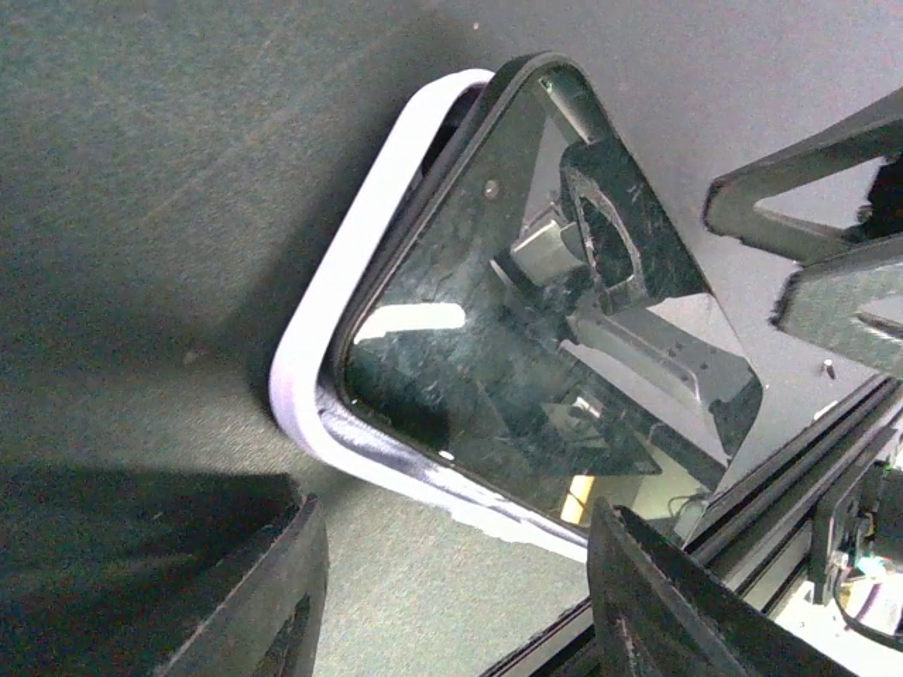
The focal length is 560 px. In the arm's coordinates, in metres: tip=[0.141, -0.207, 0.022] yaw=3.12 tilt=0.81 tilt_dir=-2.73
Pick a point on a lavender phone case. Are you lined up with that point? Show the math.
Lavender phone case: pixel (328, 318)
Spot straight below the gripper: (391, 501)
Offset right in the picture ≈ -0.018 m
Offset up in the picture ≈ 0.039 m
Picture right, in the arm's axes = (cos(yaw), sin(yaw)) = (cos(3.12), sin(3.12)) = (-1.000, 0.022)
Picture up, in the arm's axes = (-sin(yaw), cos(yaw)) = (-0.022, -1.000)
Move = offset right * picture right + offset up * picture up = -0.018 * (-1.000, 0.022) + 0.039 * (-0.022, -1.000) = (0.017, -0.039) m
Goal = tip + move = (0.141, -0.207) + (0.017, -0.039) = (0.158, -0.246) m
Distance to move = sqrt(0.017^2 + (-0.039)^2) = 0.043 m
Lined up (within 0.02 m)? 0.043 >= 0.02, so no
